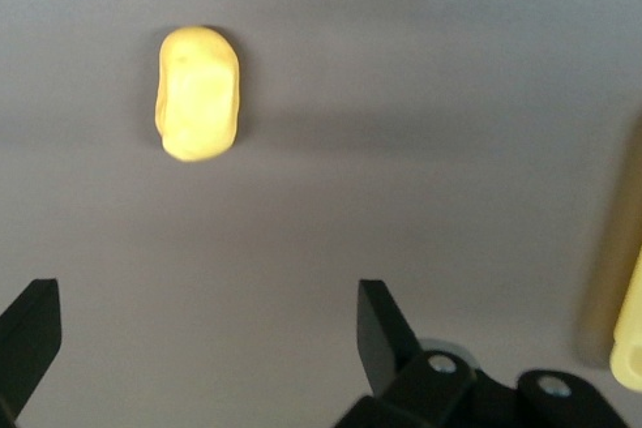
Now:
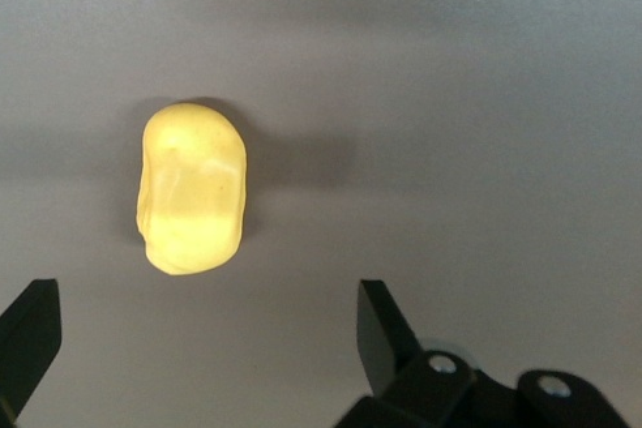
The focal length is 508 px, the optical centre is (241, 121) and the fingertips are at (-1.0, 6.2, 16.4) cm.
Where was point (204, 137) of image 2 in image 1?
[206, 48]
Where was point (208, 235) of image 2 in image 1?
[210, 123]
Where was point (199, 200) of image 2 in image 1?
[203, 96]
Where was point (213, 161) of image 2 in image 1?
[213, 66]
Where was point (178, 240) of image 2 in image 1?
[187, 128]
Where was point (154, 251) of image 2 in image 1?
[168, 138]
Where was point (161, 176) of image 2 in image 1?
[173, 79]
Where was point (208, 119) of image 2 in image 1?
[209, 36]
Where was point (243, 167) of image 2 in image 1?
[236, 72]
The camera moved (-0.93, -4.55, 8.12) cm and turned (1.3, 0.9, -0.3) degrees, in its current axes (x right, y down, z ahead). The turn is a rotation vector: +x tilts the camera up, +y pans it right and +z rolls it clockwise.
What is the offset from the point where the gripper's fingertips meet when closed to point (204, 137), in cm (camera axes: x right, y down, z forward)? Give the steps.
In image 1: (206, 48)
Lens distortion: small
With the camera's turn undone = (206, 48) rotated by (-1.3, -0.9, 0.3) degrees = (198, 59)
Parallax in y = 59 - 137 = -78 px
Pixels from centre = 59 - 121 = -62 px
Depth = (focal length · move down - pixels from centre · move ahead) / parallax = (508 · (-4.55) - (-62) · 8.12) / (-78) = (-2311.4 - (-503.44)) / (-78) = -1807.96 / (-78) = 23.2 cm
Right of the camera = (x - centre x) · depth / focal length = (204 - 241) · 23.2 / 508 = -1.7 cm
Down from the camera = (y - centre y) · depth / focal length = (137 - 121) · 23.2 / 508 = 0.7 cm
From the fingertips = (right, down, depth) - fingertips = (-1.7, 0.7, 23.2) - (-1.0, 6.2, 16.4) = (-0.7, -5.5, 6.8) cm
Between the fingers? no
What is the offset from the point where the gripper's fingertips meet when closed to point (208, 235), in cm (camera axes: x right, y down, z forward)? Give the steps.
In image 1: (210, 123)
Lens distortion: small
With the camera's turn undone = (210, 123) rotated by (-1.3, -0.9, 0.3) degrees = (202, 134)
Parallax in y = 134 - 235 = -101 px
Pixels from centre = 134 - 121 = 13 px
Depth = (focal length · move down - pixels from centre · move ahead) / parallax = (508 · (-4.55) - 13 · 8.12) / (-101) = (-2311.4 - 105.56) / (-101) = -2416.96 / (-101) = 23.9 cm
Right of the camera = (x - centre x) · depth / focal length = (208 - 241) · 23.9 / 508 = -1.6 cm
Down from the camera = (y - centre y) · depth / focal length = (235 - 121) · 23.9 / 508 = 5.4 cm
From the fingertips = (right, down, depth) - fingertips = (-1.6, 5.4, 23.9) - (-1.0, 6.2, 16.4) = (-0.6, -0.8, 7.5) cm
Between the fingers? no
